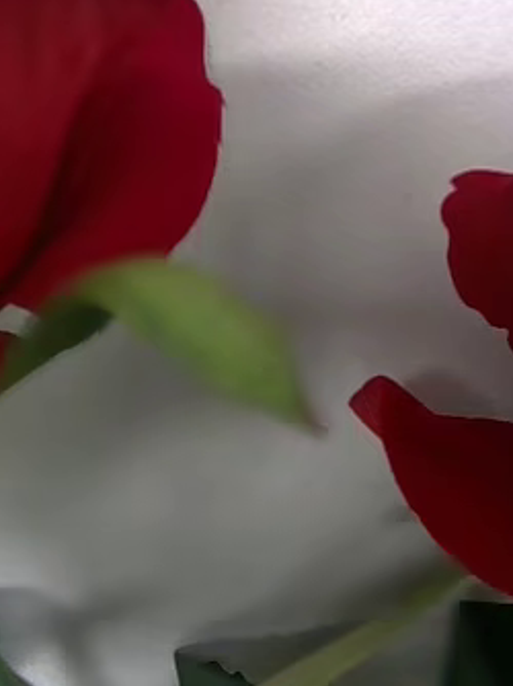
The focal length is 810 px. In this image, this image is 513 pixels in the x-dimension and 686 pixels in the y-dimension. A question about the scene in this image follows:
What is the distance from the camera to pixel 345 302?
0.321ft

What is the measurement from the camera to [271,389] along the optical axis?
10.1cm

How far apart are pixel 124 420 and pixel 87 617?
29mm

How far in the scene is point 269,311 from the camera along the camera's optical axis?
98 millimetres

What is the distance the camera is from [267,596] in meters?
0.111

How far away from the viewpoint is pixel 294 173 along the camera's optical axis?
92 mm

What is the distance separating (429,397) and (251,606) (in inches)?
1.45

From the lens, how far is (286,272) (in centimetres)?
9.6

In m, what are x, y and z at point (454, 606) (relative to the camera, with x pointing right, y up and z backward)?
(0.026, -0.034, -0.113)

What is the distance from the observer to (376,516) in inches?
4.26

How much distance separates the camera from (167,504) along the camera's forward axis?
106mm

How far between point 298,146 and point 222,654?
2.70 inches

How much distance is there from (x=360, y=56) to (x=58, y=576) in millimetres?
76

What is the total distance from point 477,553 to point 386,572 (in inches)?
1.64

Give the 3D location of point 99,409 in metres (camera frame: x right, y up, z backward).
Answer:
(-0.019, -0.008, -0.101)

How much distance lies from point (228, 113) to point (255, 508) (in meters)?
0.050

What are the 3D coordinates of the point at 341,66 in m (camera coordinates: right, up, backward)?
(0.010, 0.031, -0.088)

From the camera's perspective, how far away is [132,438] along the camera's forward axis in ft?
0.337
